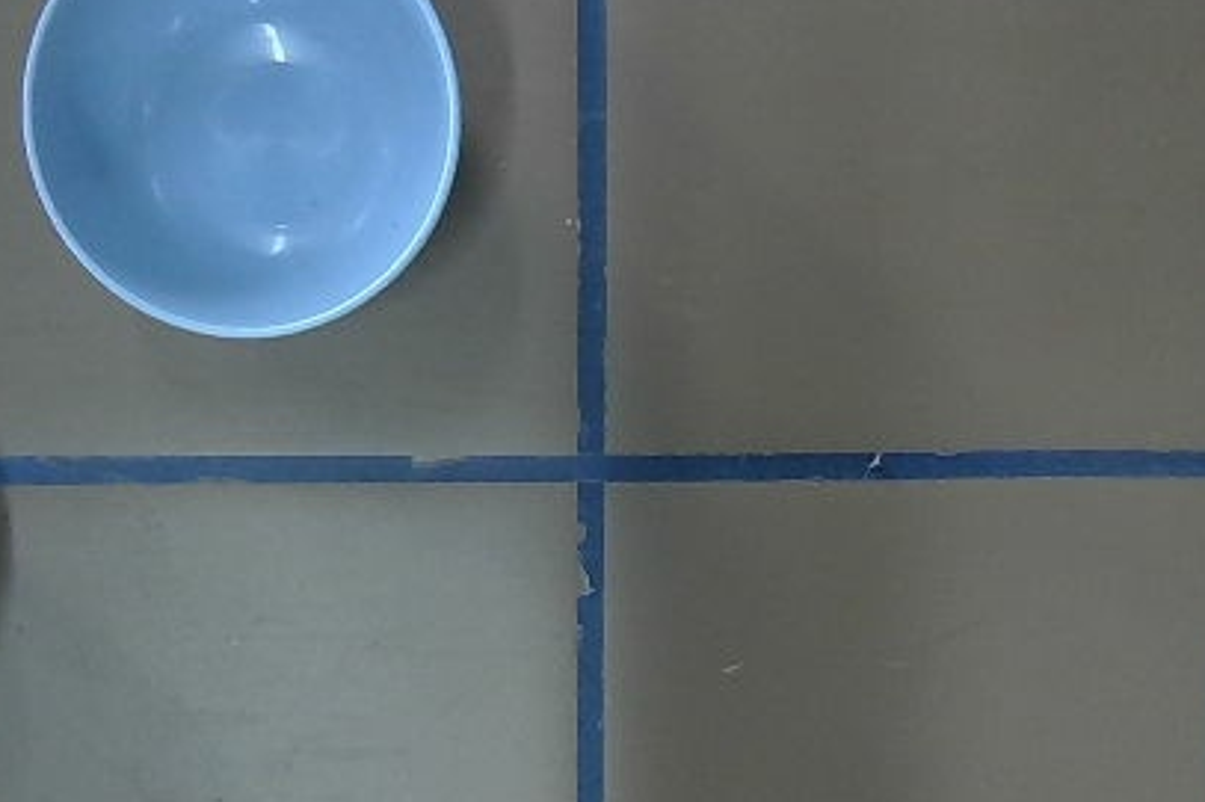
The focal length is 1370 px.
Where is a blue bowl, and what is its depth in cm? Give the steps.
Location: (238, 75)
Opposite edges: (25, 110), (457, 110)
Apparent size = 457 − 25 = 432 px
Physical size ≈ 13.3 cm
Depth = focal length × physical size ÷ apparent size = 1370 × 13.3 ÷ 432 = 42.2 cm
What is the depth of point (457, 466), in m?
0.492
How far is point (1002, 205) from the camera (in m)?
0.476
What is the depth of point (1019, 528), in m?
0.492
